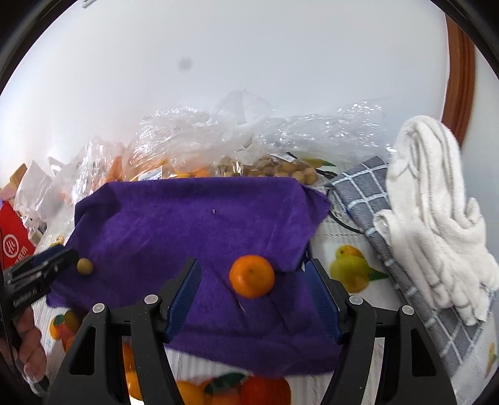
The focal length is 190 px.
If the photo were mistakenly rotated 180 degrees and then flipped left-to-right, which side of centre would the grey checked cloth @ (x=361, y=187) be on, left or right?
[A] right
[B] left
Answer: [A] right
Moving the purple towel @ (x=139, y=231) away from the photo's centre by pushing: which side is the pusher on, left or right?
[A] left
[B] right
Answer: [B] right
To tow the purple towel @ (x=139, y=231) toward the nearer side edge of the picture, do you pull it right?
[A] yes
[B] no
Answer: [B] no
